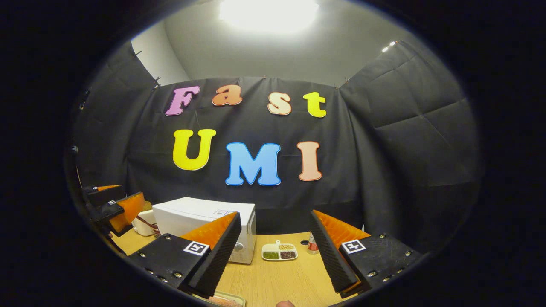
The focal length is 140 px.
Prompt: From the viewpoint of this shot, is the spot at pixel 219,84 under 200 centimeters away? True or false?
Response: True.

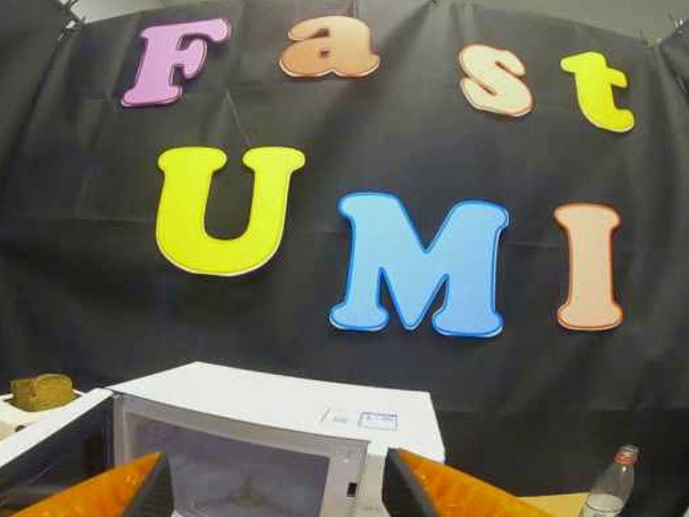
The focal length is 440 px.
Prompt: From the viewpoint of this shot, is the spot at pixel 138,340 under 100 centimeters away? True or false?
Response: True.

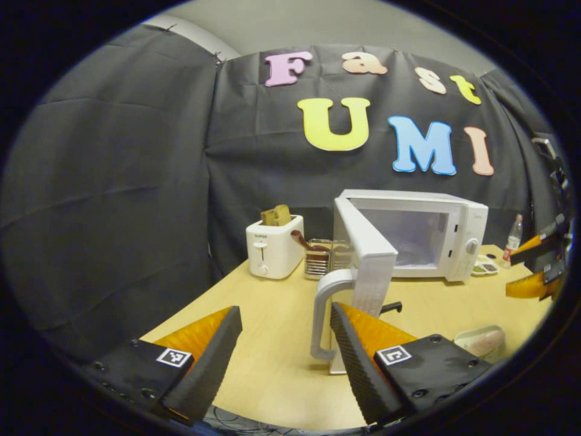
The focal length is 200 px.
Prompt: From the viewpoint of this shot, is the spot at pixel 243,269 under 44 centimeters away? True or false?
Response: False.

